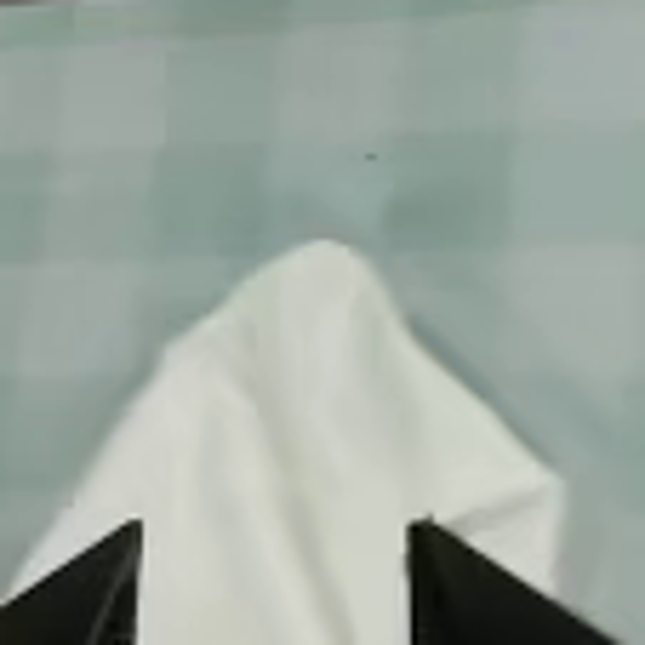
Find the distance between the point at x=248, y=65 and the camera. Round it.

40cm

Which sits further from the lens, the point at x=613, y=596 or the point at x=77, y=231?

The point at x=77, y=231

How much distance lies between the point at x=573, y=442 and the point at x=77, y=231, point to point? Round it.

16cm

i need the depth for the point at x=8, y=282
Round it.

41cm

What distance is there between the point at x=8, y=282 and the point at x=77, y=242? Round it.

3cm

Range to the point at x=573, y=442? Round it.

36cm

